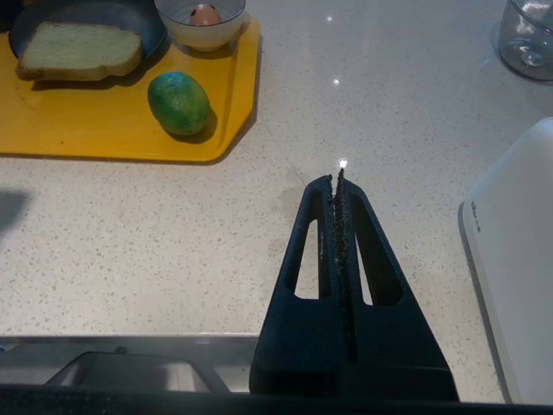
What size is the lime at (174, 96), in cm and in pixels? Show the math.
True size ≈ 7.1 cm
Opposite edges: (158, 76), (200, 130)
Apparent size = sqrt((200 - 158)^2 + (130 - 76)^2) = 68 px
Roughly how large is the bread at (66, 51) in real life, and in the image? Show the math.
True size ≈ 13.7 cm
Opposite edges: (23, 51), (141, 51)
Apparent size = 141 - 23 = 118 px
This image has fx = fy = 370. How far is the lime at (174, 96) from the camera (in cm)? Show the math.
Distance from the camera = focal length * true size / apparent size = 370 * 7.1 / 68 = 38.6 cm
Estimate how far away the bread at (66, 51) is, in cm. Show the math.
Distance from the camera = focal length * true size / apparent size = 370 * 13.7 / 118 = 43.0 cm
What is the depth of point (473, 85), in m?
0.50
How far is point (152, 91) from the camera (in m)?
0.40
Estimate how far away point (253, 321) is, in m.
0.33
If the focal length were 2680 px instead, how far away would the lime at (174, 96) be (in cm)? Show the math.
Distance from the camera = focal length * true size / apparent size = 2680 * 7.1 / 68 = 279.8 cm
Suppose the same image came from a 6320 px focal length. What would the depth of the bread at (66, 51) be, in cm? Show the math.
Distance from the camera = focal length * true size / apparent size = 6320 * 13.7 / 118 = 733.8 cm
